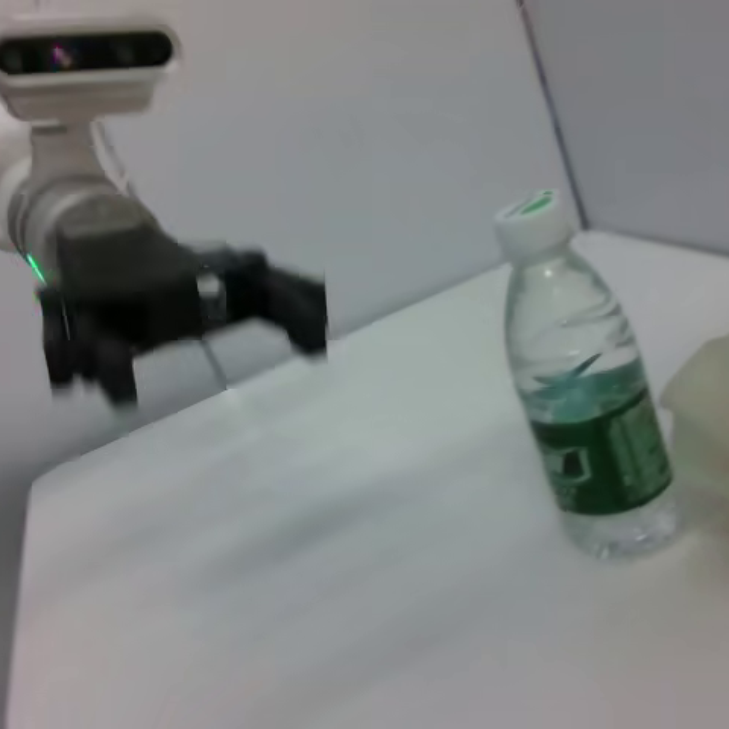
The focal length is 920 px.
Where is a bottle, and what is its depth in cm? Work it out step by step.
Pixel: (573, 353)
Edges: (520, 204), (641, 552)
Span in the image = sqrt((641 - 520)^2 + (552 - 204)^2) = 368 px
Actual span ≈ 17.7 cm
Distance from the camera = focal length * actual span / span in the image = 920 * 17.7 / 368 = 44.2 cm
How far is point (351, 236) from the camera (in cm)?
89.8
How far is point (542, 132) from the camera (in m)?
0.928
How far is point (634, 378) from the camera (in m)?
0.419
